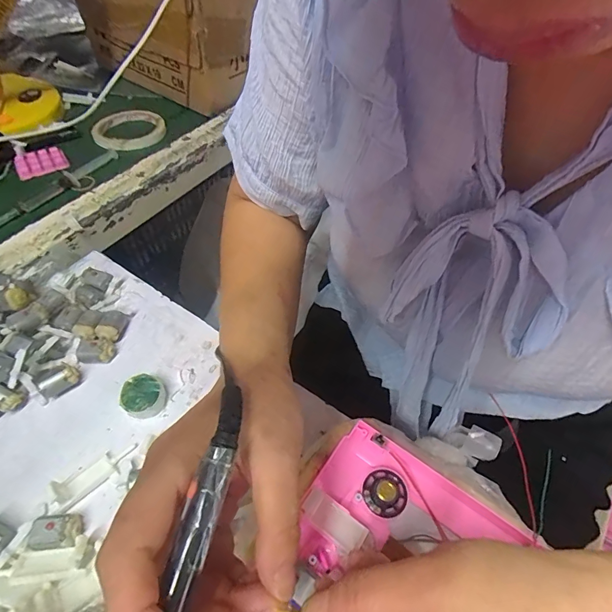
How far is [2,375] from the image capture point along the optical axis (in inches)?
11.81

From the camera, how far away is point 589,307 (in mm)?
203

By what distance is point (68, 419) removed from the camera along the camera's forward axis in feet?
1.03

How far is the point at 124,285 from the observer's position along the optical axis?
39.4 centimetres

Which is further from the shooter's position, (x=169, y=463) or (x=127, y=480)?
(x=127, y=480)

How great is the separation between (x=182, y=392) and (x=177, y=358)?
3.4 centimetres

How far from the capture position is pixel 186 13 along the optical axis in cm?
49.8

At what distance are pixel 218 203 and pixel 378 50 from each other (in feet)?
2.54

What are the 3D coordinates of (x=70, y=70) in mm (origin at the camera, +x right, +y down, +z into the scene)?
(-400, -400, 659)

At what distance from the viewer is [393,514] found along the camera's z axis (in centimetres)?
24.3

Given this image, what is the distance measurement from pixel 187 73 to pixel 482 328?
0.57 metres

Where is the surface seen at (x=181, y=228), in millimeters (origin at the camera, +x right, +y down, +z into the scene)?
(-341, -211, 1063)

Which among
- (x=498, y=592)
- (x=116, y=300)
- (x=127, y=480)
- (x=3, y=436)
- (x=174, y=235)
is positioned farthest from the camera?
(x=174, y=235)

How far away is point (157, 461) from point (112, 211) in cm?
37.9

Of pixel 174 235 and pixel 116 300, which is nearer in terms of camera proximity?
pixel 116 300

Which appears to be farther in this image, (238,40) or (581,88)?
(238,40)

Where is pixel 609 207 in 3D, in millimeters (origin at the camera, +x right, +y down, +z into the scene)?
(138, -45, 177)

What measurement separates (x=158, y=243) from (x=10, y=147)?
50.7cm

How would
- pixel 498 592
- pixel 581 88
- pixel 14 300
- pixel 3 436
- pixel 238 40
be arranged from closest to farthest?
pixel 498 592, pixel 581 88, pixel 3 436, pixel 14 300, pixel 238 40

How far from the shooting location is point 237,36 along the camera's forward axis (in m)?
0.57

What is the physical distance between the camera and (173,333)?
363 mm

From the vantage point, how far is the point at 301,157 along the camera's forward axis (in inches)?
12.01

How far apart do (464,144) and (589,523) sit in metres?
0.39
